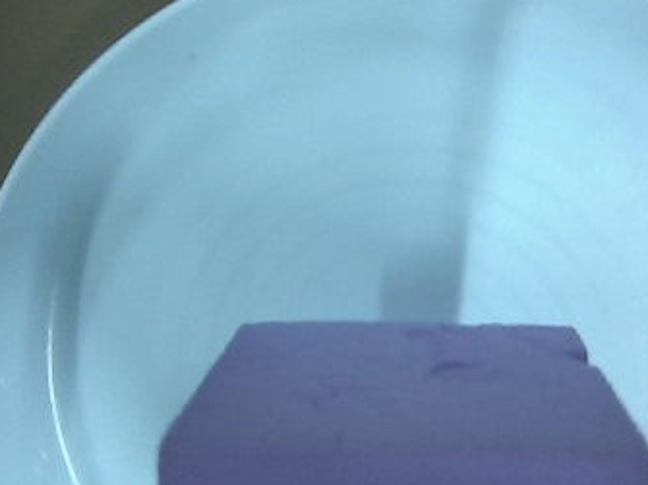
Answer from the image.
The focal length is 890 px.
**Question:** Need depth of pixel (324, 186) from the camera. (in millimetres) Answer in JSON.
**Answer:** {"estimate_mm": 204}

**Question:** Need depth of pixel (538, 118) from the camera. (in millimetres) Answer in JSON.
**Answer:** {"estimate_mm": 196}

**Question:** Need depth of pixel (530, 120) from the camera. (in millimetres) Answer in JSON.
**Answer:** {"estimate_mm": 196}

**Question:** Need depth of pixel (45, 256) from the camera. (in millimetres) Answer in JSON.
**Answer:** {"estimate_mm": 206}

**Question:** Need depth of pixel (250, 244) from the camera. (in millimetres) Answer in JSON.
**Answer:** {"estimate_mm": 208}

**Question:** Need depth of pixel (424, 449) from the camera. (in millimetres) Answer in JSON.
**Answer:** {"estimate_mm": 117}

